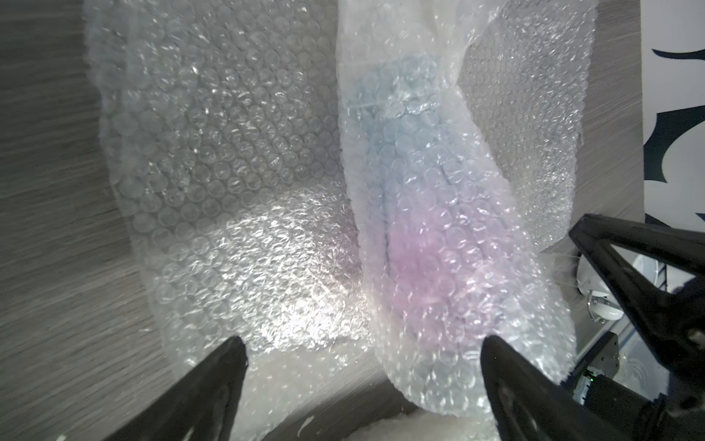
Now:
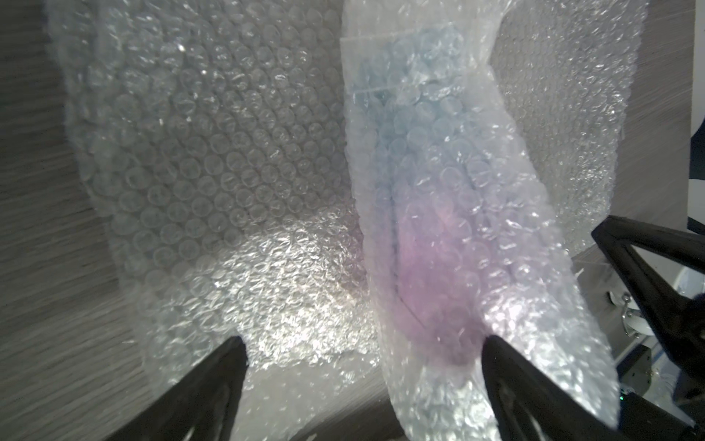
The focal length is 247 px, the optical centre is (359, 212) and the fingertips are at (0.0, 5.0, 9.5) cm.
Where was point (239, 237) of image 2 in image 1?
[243, 234]
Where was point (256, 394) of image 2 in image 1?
[261, 374]
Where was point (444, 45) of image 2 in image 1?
[422, 70]
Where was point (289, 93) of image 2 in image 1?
[287, 108]
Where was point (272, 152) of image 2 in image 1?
[272, 159]
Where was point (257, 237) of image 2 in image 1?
[259, 234]
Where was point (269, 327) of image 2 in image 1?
[271, 315]
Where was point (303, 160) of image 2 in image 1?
[300, 165]
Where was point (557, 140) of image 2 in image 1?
[523, 146]
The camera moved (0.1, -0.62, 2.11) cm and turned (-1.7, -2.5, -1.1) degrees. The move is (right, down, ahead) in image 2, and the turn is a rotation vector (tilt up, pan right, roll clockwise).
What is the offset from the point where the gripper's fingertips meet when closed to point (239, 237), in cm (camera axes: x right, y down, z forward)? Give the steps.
In image 1: (243, 234)
Lens distortion: small
Without the rotation = (243, 234) rotated by (1.7, 2.5, 1.1) degrees = (256, 224)
Parallax in x = 256 − 239 = 17 px
Pixels from centre = 256 − 359 = -103 px
Depth = (focal length × move right − pixels from centre × move ahead) ÷ parallax = (247 × 0.1 − (-103) × 2.11) ÷ 17 = (24.7 − (-217.33)) ÷ 17 = 242.03 ÷ 17 = 14.2 cm
Right of the camera = (x − centre x) × depth ÷ focal length = (239 − 359) × 14.2 ÷ 247 = -6.9 cm
Down from the camera = (y − centre y) × depth ÷ focal length = (237 − 212) × 14.2 ÷ 247 = 1.4 cm
From the fingertips = (right, down, depth) − fingertips = (-6.9, 1.4, 14.2) − (0.0, 5.0, 9.5) = (-6.9, -3.6, 4.7) cm
Between the fingers? no
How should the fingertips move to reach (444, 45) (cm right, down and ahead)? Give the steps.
In image 1: (422, 70)
Lens distortion: small
Without the rotation = (422, 70) rotated by (1.7, 2.5, 1.1) degrees = (438, 60)
Parallax in y = 60 − 45 = 15 px
Pixels from centre = 60 − 212 = -152 px
Depth = (focal length × move down − pixels from centre × move ahead) ÷ parallax = (247 × (-0.62) − (-152) × 2.11) ÷ 15 = (-153.14 − (-320.72)) ÷ 15 = 167.58 ÷ 15 = 11.2 cm
Right of the camera ≈ 3.9 cm
Down from the camera ≈ -7.1 cm
From the fingertips = (right, down, depth) − fingertips = (3.9, -7.1, 11.2) − (0.0, 5.0, 9.5) = (3.9, -12.1, 1.7) cm
Between the fingers? no
